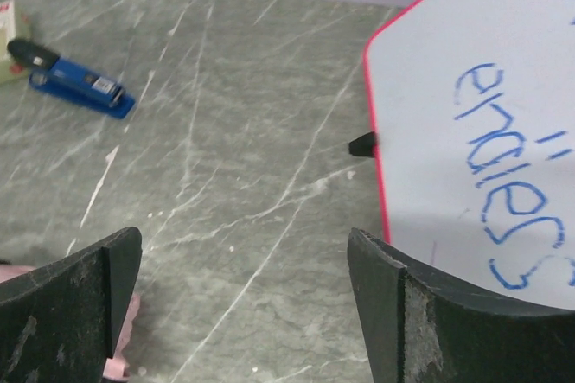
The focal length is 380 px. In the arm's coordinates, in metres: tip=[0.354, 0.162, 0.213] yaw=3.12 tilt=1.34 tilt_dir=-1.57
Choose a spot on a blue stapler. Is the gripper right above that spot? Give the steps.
Blue stapler: pixel (60, 77)
Spot straight below the gripper: (273, 316)
Gap right in the image ≈ -0.235 m
Gap up in the image ≈ 0.254 m
Image right, in the arm's axes = (cos(yaw), sin(yaw)) = (cos(3.12), sin(3.12)) = (-1.000, 0.022)
Image up, in the arm's axes = (-sin(yaw), cos(yaw)) = (-0.022, -1.000)
Move = gap right × image right + gap up × image up = -0.235 × (-1.000, 0.022) + 0.254 × (-0.022, -1.000) = (0.229, -0.259) m
New position = tip + move = (0.354, 0.162) + (0.229, -0.259) = (0.583, -0.097) m
Length of the move = √(0.229² + (-0.259)²) = 0.346 m
Lined up (within 0.02 m)? 0.346 ≥ 0.02, so no
